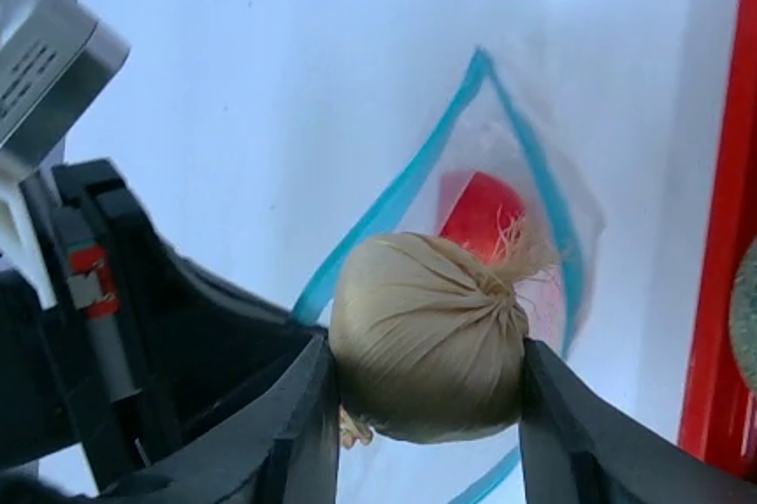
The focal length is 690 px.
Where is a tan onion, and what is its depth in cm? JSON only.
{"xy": [425, 336], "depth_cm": 12.5}
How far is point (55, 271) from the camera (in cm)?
17.1
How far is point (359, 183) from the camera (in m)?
0.52
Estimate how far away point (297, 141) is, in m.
0.56
